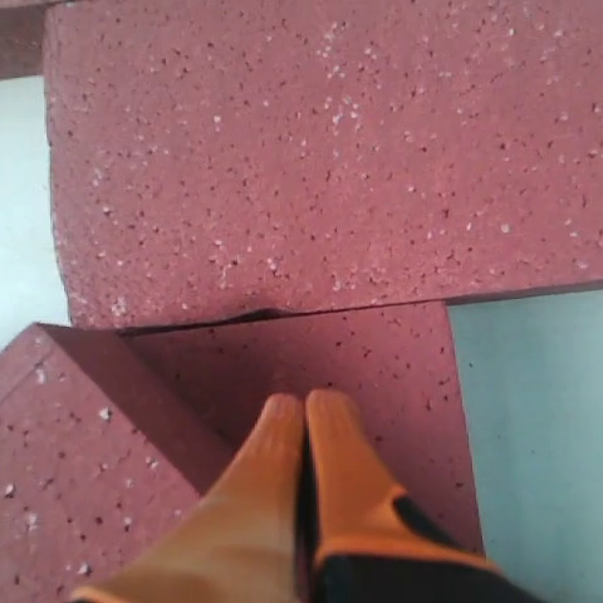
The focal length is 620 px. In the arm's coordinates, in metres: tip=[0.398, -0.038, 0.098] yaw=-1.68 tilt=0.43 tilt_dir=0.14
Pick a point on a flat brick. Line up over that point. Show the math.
Flat brick: at (338, 358)
Where the gripper would land: (330, 392)
Error right in the picture: about 0.003 m
Error up in the picture: about 0.010 m
Picture right, in the arm's axes = (cos(yaw), sin(yaw)) = (cos(-1.68), sin(-1.68)) = (-0.109, -0.994)
Picture up, in the arm's axes = (-sin(yaw), cos(yaw)) = (0.994, -0.109)
Move = error right * picture right + error up * picture up = 0.003 * (-0.109, -0.994) + 0.010 * (0.994, -0.109) = (0.010, -0.004) m
Target = tip + move = (0.398, -0.038) + (0.010, -0.004) = (0.408, -0.042) m
Distance to move = sqrt(0.010^2 + (-0.004)^2) = 0.011 m
Already lined up (within 0.02 m)? 0.011 < 0.02, so yes
